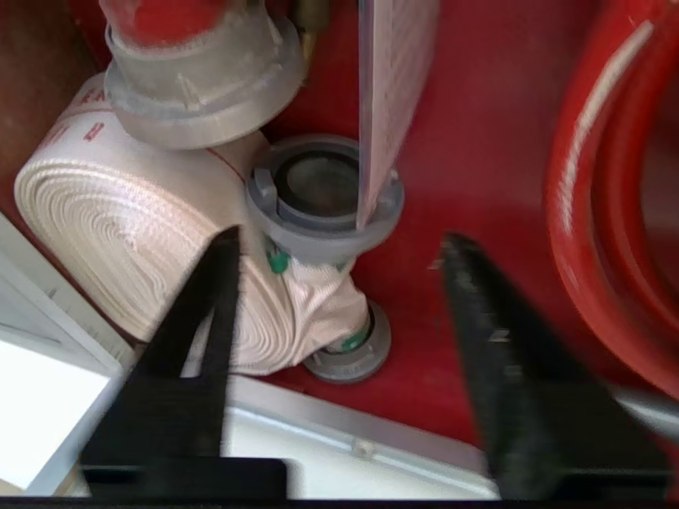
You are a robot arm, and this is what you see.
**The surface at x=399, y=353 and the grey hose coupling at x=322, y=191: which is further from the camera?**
The surface at x=399, y=353

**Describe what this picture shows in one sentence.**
A black two-fingered gripper is in front of a red cabinet holding a rolled white fire hose, grey couplings and a coiled red hose.

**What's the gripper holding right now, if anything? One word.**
Nothing

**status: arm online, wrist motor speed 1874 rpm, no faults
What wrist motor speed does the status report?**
The wrist motor speed is 1874 rpm.

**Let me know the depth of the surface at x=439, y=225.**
39.7 cm

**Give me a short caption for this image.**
Gripper reaching into a fire hose cabinet

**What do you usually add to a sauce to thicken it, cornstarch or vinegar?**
Cornstarch

